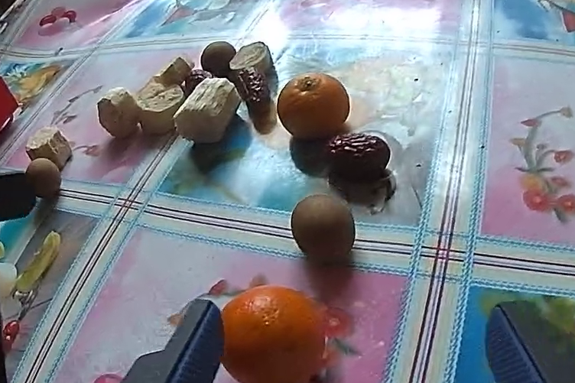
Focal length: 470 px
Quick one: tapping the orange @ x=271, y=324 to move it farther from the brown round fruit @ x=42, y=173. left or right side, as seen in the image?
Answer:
left
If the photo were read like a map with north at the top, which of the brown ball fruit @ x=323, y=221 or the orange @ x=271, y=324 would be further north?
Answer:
the brown ball fruit
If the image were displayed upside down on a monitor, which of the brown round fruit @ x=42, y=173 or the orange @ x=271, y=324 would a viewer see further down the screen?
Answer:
the brown round fruit
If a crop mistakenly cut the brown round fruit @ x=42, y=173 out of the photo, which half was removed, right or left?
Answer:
left
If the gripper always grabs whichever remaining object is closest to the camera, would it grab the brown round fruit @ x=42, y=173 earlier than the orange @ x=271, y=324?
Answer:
no
